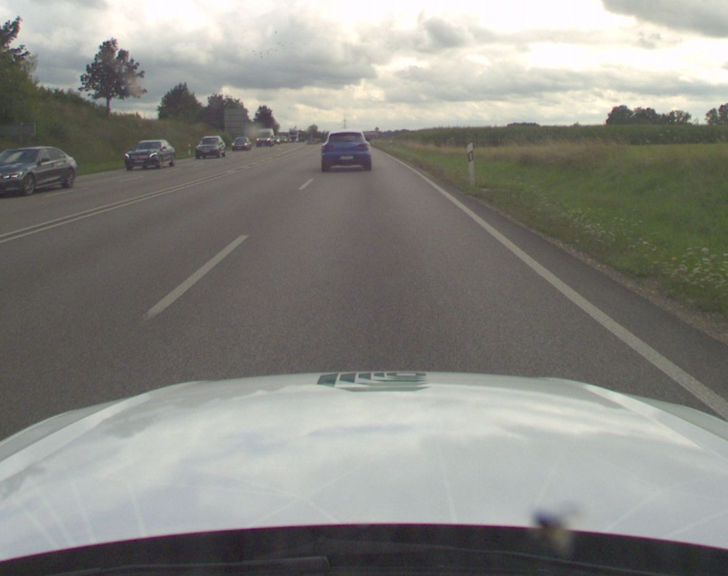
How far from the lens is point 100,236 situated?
1020 cm

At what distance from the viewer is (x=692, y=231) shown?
367 inches

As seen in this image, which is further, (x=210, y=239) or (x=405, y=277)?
(x=210, y=239)

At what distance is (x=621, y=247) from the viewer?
828 cm

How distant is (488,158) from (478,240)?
72.4 ft

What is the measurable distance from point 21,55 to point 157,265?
34.5 meters

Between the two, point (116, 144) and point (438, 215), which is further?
point (116, 144)

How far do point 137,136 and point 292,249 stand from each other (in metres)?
52.7

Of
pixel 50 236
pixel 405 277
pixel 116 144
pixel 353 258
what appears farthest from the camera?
pixel 116 144

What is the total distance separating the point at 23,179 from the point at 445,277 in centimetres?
1704

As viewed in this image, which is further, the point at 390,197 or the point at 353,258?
the point at 390,197

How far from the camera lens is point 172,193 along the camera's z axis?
1811cm

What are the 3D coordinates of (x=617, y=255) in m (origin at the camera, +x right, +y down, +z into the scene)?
(2.85, -0.38, 7.66)

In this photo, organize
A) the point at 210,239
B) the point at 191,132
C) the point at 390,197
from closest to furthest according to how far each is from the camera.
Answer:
the point at 210,239 → the point at 390,197 → the point at 191,132

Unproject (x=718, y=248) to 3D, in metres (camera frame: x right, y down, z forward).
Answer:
(4.11, -0.47, 7.86)

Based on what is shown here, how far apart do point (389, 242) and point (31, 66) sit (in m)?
33.5

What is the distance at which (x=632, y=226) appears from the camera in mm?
9400

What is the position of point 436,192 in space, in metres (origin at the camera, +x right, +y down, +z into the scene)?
(1.60, -2.10, 14.87)

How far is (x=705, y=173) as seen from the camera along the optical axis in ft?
36.9

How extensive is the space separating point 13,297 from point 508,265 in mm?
4908

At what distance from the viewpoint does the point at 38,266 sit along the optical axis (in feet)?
26.4

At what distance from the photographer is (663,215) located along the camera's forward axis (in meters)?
10.4

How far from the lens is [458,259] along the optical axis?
755 cm
